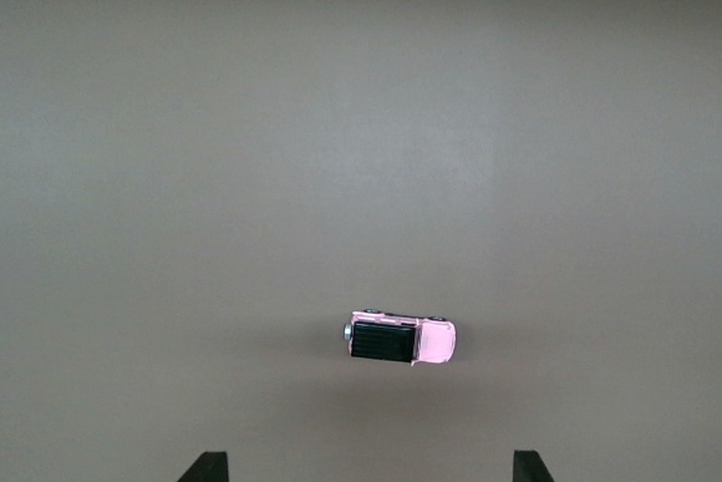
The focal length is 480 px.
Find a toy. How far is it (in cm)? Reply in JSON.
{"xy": [377, 335], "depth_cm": 55.1}
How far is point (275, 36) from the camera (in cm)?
56.3
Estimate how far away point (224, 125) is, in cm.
57.3
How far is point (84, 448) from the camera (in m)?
0.613
